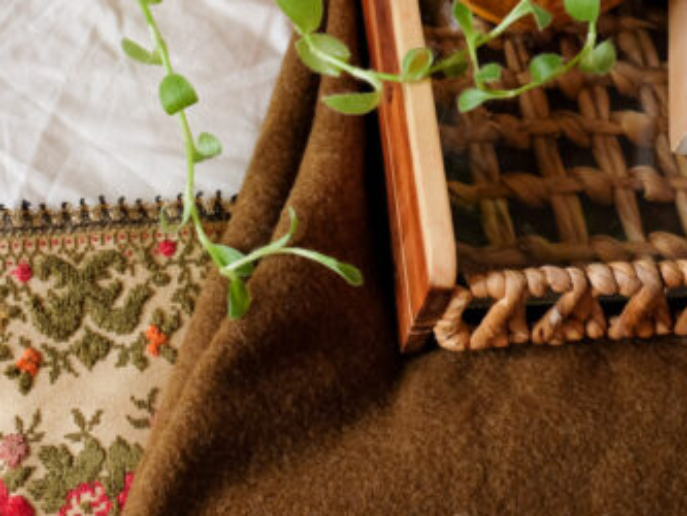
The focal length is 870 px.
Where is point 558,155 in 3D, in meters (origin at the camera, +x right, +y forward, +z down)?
(0.13, 0.54, -0.06)

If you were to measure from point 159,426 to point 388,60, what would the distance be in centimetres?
27

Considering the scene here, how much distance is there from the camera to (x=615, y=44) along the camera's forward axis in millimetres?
575

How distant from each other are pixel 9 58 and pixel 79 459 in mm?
304

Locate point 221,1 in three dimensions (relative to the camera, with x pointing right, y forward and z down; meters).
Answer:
(-0.10, 0.67, -0.20)

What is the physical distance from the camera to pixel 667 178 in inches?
21.3

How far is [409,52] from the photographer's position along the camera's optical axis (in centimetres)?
46

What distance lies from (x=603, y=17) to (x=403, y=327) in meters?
0.24

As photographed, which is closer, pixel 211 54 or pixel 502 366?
pixel 502 366

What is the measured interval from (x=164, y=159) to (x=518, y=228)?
0.26m

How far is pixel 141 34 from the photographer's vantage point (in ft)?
2.14

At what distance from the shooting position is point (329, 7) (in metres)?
0.61

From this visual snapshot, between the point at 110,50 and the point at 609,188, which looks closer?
the point at 609,188

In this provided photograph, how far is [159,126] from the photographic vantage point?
638mm

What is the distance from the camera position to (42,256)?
0.60 meters

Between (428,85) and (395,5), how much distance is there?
6 centimetres

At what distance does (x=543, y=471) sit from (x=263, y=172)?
0.25 meters

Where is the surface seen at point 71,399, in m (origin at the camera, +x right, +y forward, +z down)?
(-0.18, 0.58, 0.10)

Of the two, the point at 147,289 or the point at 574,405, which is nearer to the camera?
the point at 574,405

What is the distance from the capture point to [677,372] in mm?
534

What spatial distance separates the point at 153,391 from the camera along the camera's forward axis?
586 millimetres
